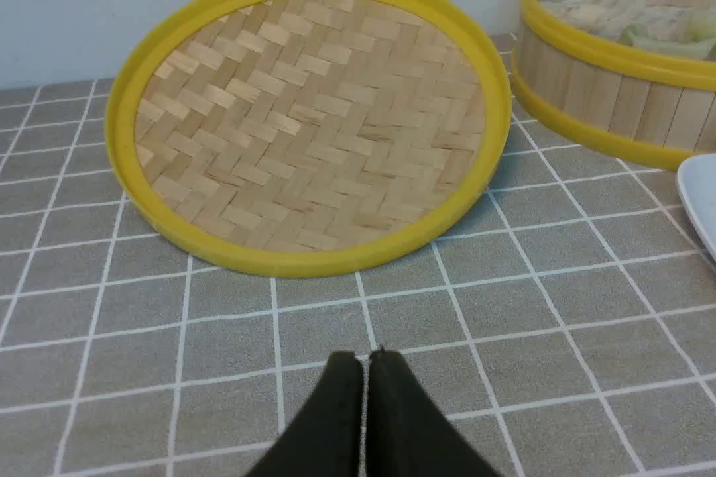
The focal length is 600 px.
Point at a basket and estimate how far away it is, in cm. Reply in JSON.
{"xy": [614, 99], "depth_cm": 38.7}
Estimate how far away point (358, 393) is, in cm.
9.8
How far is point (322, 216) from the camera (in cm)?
36.3
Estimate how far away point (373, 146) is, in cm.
40.1
